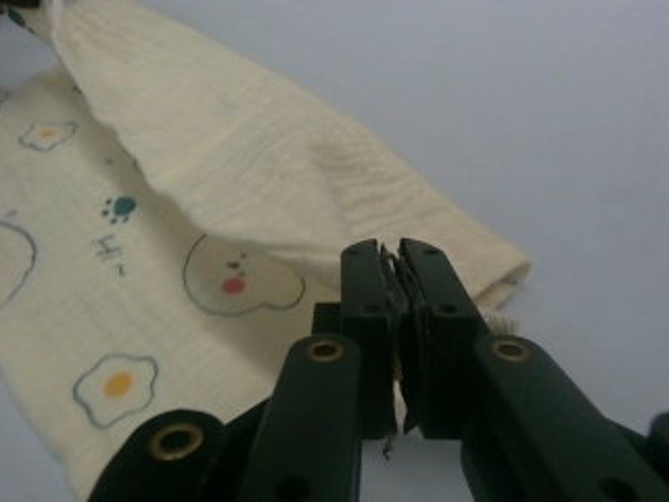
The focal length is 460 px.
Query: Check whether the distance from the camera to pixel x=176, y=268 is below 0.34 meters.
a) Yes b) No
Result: a
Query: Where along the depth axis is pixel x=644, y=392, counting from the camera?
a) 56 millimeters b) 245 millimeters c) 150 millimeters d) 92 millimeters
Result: c
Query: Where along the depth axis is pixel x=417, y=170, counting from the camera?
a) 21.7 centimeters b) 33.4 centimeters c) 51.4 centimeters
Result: a
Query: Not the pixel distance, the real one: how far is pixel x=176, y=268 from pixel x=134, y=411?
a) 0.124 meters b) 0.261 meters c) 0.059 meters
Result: c
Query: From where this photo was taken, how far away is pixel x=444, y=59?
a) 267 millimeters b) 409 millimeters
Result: a
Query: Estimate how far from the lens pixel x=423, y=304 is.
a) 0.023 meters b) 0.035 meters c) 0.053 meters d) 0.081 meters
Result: d
